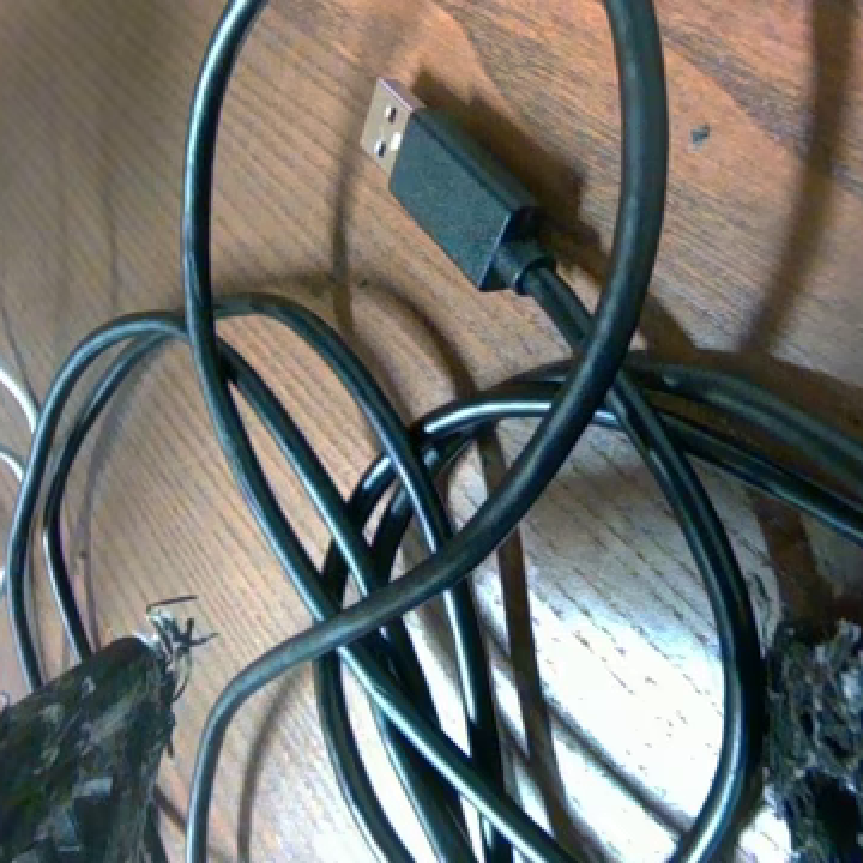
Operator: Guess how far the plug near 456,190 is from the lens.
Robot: 11 cm
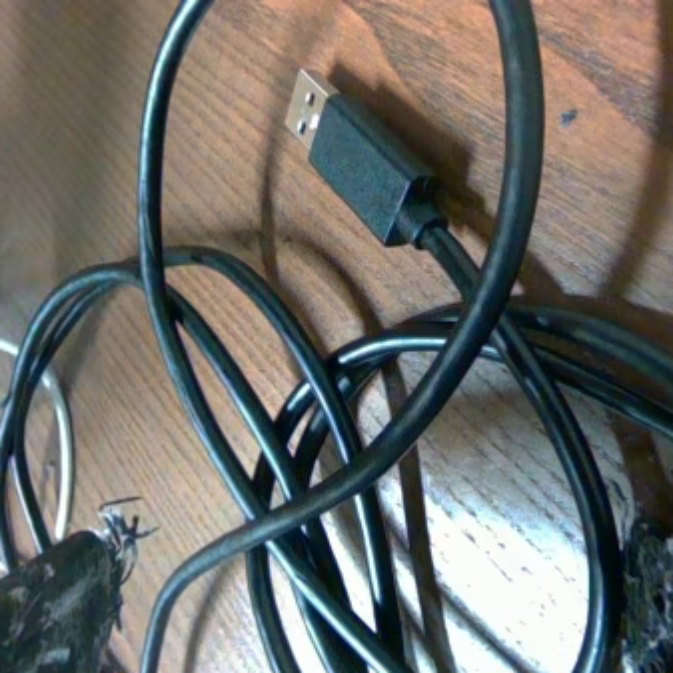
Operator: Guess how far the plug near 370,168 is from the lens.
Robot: 11 cm
